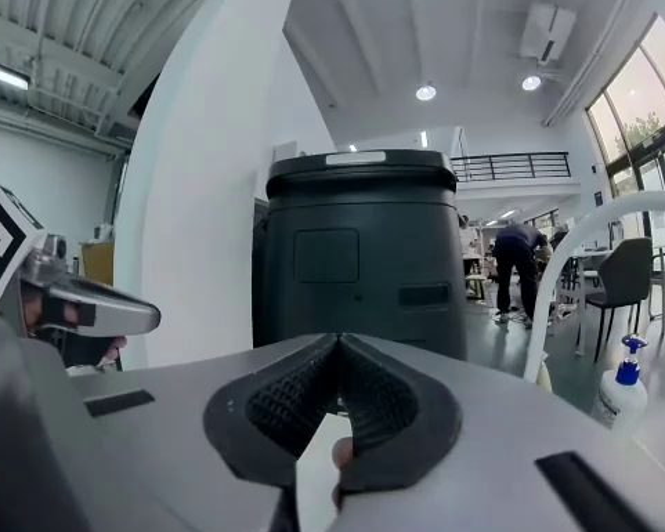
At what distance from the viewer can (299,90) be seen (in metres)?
2.318

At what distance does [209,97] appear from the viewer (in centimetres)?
30.7

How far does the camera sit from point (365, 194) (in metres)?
0.465

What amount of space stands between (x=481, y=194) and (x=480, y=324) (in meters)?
4.543

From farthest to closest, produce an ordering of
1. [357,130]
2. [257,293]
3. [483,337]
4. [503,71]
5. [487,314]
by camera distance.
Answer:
[357,130] → [503,71] → [487,314] → [483,337] → [257,293]

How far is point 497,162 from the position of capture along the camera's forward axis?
15.233 feet

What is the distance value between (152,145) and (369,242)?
46.3 centimetres

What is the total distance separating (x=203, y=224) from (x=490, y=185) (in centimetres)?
673.0

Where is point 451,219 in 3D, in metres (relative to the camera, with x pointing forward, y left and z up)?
(0.463, -0.294, 0.110)

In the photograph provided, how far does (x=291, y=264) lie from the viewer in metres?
0.507

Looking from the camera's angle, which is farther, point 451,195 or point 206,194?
point 451,195

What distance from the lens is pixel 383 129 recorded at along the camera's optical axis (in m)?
5.812

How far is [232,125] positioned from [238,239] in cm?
26.1

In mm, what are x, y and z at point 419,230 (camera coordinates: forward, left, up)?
(451, -200, 79)

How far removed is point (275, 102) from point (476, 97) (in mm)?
5898

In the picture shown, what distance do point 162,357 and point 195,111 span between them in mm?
438

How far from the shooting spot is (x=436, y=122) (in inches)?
203.79

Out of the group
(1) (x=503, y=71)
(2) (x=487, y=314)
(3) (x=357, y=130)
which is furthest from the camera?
(3) (x=357, y=130)

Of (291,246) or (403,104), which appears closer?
(291,246)

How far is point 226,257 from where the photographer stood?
1.335 ft

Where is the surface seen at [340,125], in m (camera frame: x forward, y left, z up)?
(6.007, -0.256, 4.687)

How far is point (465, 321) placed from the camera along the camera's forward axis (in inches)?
18.71

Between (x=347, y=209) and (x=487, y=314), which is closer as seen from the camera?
(x=347, y=209)
